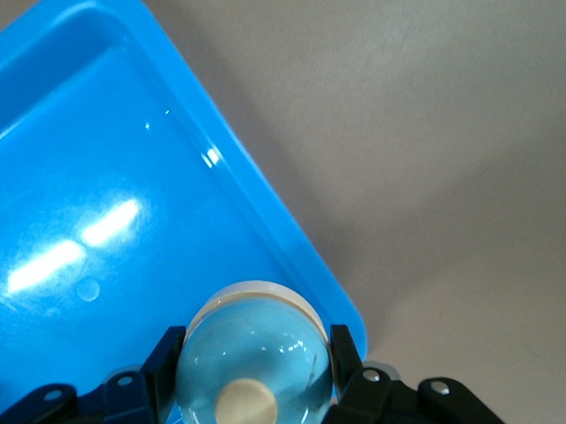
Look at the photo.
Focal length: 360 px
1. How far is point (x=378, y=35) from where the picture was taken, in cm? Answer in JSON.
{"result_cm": 20.8}
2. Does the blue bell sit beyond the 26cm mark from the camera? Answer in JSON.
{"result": false}
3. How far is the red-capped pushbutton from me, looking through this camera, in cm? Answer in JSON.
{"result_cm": null}
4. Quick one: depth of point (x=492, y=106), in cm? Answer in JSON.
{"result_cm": 21.2}
